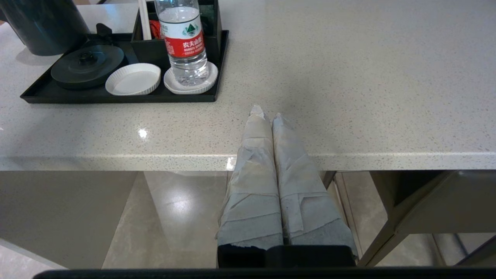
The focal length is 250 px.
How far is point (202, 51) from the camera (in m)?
0.38
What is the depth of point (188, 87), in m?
0.40
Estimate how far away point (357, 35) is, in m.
0.49
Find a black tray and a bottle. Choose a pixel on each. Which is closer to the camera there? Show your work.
Black tray: pixel (43, 92), depth ≈ 40.3 cm
Bottle: pixel (178, 12), depth ≈ 35.2 cm
Depths: 35.2 < 40.3
Closer to the camera: bottle
